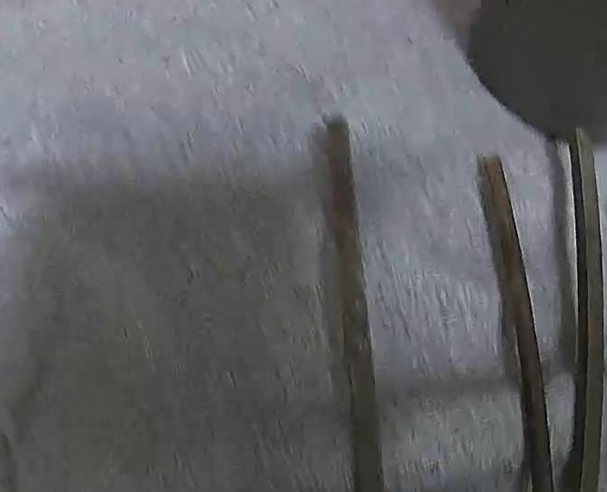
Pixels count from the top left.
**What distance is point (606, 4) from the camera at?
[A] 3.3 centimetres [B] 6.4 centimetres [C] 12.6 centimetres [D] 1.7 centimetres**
[C]

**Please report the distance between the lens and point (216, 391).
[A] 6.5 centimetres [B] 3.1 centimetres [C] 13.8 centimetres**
[C]

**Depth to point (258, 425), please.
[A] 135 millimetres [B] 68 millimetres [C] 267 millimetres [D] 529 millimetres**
[A]

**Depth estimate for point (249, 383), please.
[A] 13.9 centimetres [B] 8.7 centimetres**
[A]

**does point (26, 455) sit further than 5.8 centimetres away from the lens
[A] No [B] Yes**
[B]

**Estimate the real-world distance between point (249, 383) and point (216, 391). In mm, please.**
9 millimetres

